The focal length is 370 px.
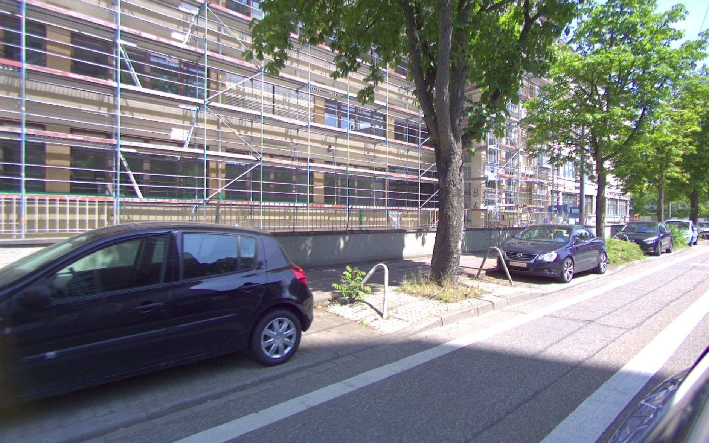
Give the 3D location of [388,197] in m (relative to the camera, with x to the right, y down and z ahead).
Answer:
(2.01, -1.38, 22.48)

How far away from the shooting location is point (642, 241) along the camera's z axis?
52.8ft

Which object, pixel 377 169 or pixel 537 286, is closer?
pixel 537 286

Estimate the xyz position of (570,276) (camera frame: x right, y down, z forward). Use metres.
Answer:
(5.34, 1.30, 9.30)

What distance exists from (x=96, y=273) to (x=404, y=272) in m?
6.85

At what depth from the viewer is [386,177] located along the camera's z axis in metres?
22.4

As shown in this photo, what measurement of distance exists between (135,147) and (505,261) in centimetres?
1328

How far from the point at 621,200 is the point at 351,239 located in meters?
64.5

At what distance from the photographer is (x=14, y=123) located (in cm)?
1288

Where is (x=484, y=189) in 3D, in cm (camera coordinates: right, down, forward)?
(909, -219, 2628)

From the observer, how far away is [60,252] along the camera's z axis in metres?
3.12

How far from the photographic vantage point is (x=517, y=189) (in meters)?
29.9

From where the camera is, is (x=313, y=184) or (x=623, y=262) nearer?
(x=623, y=262)

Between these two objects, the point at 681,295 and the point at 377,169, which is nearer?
the point at 681,295

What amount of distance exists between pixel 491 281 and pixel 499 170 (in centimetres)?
1835

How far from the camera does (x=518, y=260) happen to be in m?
9.34

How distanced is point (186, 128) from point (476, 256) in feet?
43.3

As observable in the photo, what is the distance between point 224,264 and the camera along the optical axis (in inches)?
149

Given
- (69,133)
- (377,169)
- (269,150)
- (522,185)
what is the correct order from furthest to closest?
(522,185)
(377,169)
(269,150)
(69,133)

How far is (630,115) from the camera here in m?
14.0

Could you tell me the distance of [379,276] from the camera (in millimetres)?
8945

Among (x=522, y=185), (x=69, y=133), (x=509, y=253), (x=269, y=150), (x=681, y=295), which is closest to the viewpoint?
(x=681, y=295)

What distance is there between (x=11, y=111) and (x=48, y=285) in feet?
46.0
